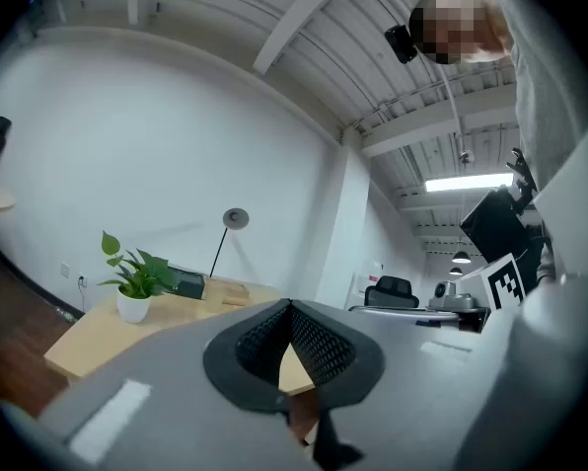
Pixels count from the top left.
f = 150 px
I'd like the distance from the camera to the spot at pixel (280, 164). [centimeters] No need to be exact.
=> 131 cm
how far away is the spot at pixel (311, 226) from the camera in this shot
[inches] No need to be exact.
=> 61 in
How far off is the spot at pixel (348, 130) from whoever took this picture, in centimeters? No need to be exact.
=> 167 cm
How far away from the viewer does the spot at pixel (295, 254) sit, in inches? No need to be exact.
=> 57 in
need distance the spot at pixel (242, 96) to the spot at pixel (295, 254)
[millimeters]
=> 1620 mm
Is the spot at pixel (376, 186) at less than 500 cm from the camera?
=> yes
